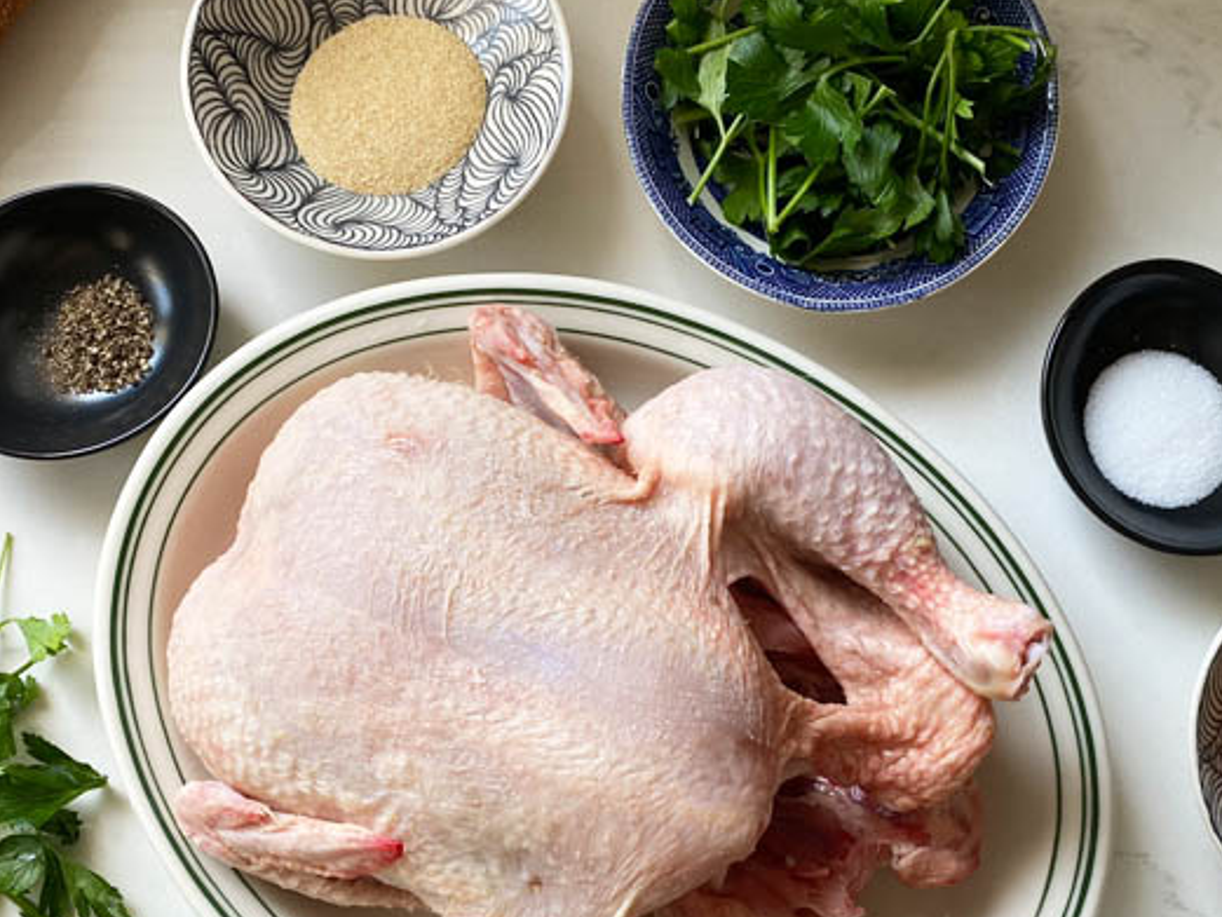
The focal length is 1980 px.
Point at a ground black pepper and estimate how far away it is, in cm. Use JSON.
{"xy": [99, 338], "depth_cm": 59.6}
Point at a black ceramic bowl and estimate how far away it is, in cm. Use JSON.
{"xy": [19, 301], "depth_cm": 60.1}
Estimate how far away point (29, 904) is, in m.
0.577
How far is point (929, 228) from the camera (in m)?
0.588
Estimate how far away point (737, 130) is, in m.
0.587
